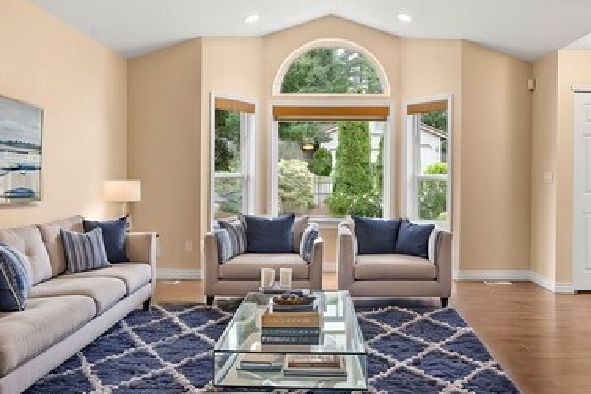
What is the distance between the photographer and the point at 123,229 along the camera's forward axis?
5117 mm

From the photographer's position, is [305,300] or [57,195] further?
[57,195]

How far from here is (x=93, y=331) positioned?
389 centimetres

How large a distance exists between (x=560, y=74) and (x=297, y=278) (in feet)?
11.4

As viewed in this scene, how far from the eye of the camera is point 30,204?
4.74 meters

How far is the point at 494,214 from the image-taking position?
641cm

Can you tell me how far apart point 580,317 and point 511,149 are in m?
2.23

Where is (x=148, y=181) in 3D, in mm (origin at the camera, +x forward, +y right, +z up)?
(6576, -1658, 184)

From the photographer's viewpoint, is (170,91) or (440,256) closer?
(440,256)

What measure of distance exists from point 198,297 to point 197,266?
0.92m

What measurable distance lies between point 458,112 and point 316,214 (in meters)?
2.11

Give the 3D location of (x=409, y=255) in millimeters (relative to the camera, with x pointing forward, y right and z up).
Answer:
(5431, 1101, -557)

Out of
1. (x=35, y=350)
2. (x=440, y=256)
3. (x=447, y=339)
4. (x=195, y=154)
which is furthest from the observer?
(x=195, y=154)

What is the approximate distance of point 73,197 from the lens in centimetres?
544

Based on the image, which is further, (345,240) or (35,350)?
(345,240)

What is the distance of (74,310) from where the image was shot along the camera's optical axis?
3538 millimetres

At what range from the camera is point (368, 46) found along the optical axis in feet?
22.2

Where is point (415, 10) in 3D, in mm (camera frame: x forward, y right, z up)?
(5619, 1218, 1892)

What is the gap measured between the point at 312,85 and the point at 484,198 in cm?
247

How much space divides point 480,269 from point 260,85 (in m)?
3.38

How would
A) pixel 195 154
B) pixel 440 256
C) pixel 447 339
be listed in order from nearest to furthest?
pixel 447 339, pixel 440 256, pixel 195 154

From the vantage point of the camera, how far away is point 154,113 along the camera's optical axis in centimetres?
658

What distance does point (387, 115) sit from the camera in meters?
6.83
